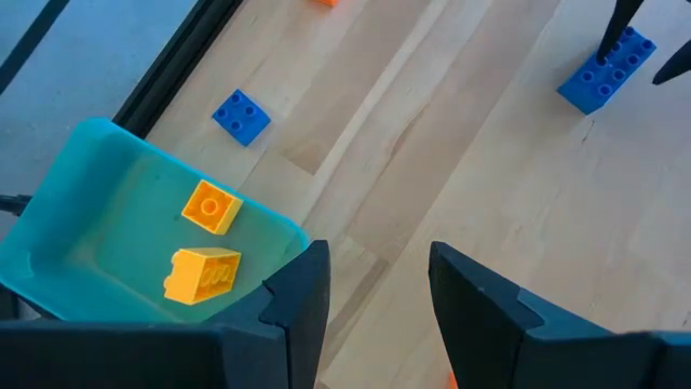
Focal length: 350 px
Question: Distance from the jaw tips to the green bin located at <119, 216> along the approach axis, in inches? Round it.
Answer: approx. 7 in

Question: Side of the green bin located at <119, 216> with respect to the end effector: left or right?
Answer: left

